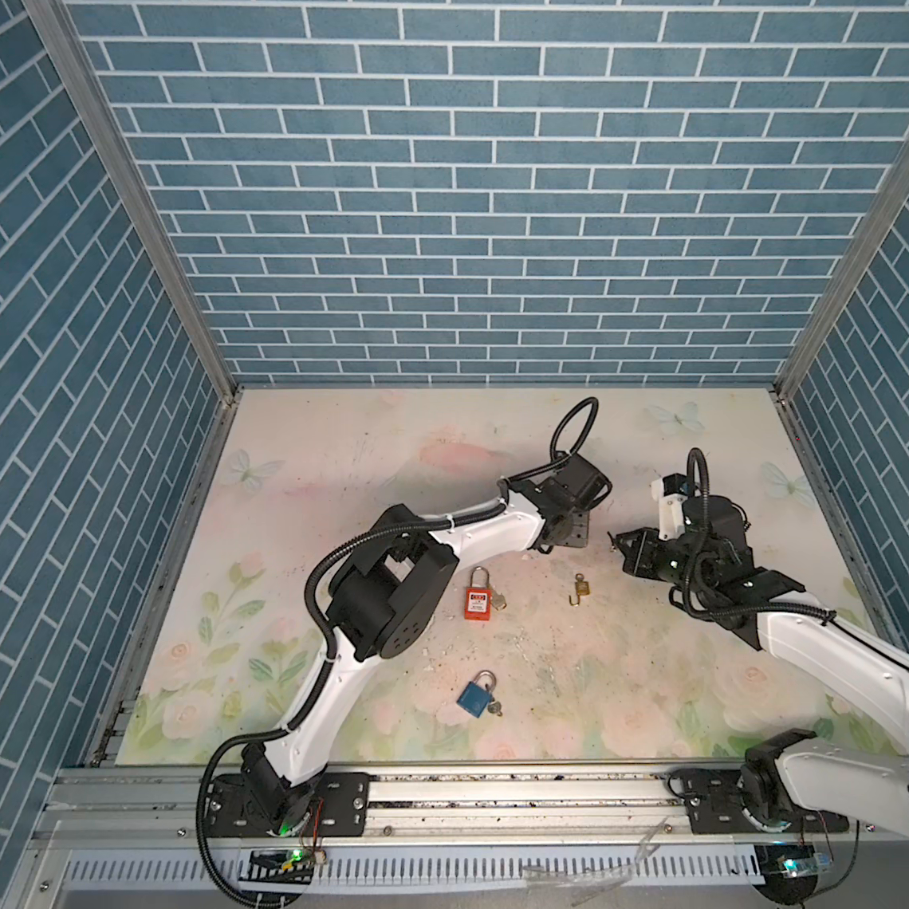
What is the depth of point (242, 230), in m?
0.992
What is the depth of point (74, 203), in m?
0.816
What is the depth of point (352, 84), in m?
0.824
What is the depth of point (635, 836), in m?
0.737
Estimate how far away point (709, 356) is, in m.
1.223
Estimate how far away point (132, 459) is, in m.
0.946
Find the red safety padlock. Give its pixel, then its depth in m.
(478, 599), 0.917 m
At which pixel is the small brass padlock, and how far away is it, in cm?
(582, 587), 94.2 cm
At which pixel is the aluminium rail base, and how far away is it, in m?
(102, 838), 0.732 m
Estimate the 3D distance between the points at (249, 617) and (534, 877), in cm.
53.7
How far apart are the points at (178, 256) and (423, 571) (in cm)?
80.9
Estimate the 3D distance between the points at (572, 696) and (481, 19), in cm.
92.7
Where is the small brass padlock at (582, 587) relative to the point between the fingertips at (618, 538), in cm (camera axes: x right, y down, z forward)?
-4.4, 8.8, 6.0
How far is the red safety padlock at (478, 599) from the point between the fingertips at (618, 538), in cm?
23.6
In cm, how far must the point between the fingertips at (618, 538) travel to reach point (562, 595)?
14.0
